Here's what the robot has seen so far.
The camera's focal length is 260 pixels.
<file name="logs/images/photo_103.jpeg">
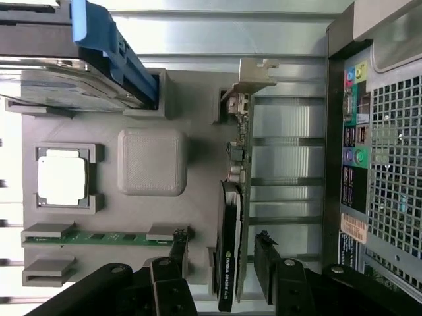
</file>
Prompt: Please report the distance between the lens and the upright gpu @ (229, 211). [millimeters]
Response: 177 mm.

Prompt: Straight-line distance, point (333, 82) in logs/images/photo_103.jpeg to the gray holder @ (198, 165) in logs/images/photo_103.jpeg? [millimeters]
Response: 146 mm.

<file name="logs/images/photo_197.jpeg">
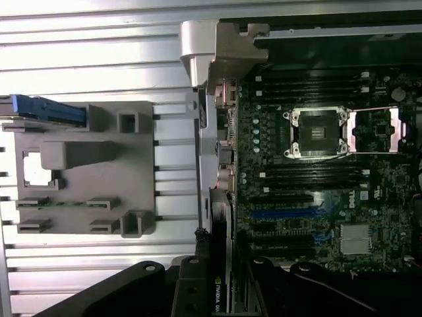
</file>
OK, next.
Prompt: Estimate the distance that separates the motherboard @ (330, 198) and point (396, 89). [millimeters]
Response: 181 mm.

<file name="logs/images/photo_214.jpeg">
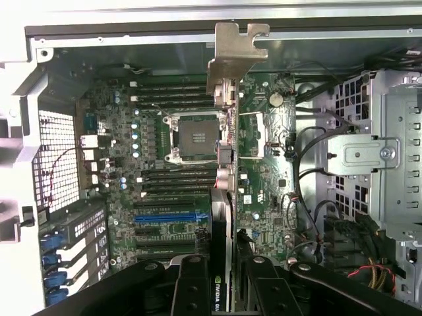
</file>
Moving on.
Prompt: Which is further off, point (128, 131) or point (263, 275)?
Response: Point (128, 131).

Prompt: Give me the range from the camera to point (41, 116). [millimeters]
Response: 267 mm.

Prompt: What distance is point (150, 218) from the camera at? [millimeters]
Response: 381 mm.

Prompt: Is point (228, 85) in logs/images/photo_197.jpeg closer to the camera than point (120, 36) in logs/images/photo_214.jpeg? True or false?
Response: True.

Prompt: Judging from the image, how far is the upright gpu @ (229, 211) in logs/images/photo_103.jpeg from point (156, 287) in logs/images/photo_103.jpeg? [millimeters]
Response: 98 mm.

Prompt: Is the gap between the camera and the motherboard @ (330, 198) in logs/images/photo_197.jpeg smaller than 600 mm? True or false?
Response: True.

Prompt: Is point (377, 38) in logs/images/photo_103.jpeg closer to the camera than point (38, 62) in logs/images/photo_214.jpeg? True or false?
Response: True.

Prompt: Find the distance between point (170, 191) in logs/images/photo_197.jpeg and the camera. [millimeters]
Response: 412 mm.

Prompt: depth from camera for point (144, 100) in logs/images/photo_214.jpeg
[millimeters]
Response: 372 mm.

